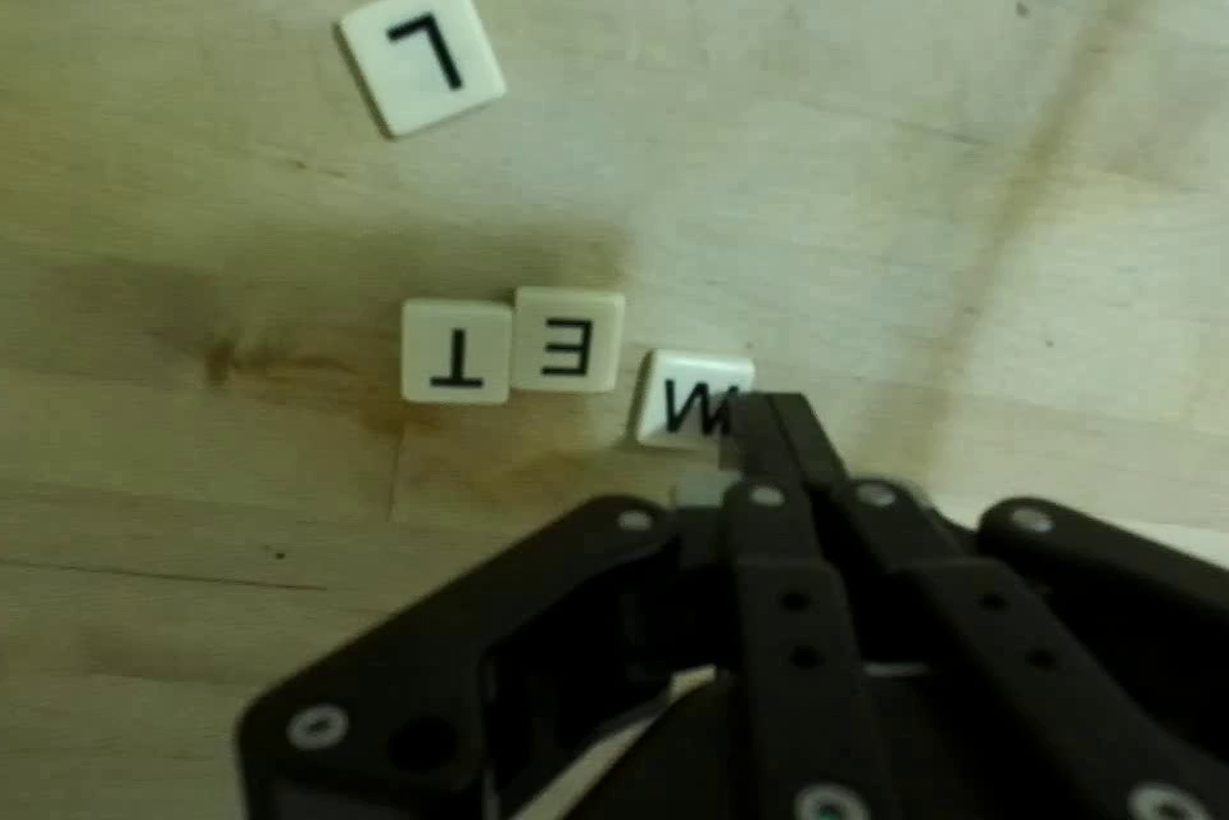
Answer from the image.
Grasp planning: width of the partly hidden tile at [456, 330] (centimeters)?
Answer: about 1.8 cm
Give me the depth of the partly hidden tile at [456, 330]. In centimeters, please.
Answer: about 15.9 cm
